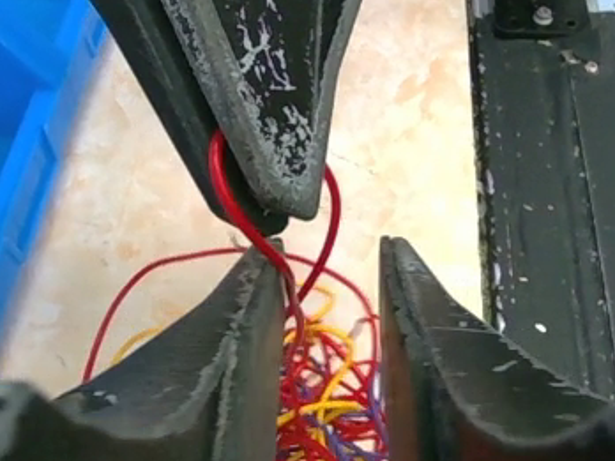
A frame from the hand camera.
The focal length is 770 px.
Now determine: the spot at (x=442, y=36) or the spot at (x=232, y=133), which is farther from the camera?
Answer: The spot at (x=442, y=36)
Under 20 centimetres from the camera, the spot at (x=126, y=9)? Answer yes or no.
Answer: Yes
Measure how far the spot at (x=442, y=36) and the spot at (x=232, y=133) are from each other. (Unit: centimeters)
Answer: Roughly 45.6 centimetres
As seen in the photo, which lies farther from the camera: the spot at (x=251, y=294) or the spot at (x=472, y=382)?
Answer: The spot at (x=251, y=294)
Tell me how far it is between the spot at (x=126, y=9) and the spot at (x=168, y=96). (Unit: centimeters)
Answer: Roughly 1.5 centimetres
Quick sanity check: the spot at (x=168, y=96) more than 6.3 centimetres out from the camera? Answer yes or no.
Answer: Yes
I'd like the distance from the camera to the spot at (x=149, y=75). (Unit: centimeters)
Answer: Roughly 11.7 centimetres
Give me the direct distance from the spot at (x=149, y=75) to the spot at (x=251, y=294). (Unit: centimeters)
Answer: Roughly 3.7 centimetres
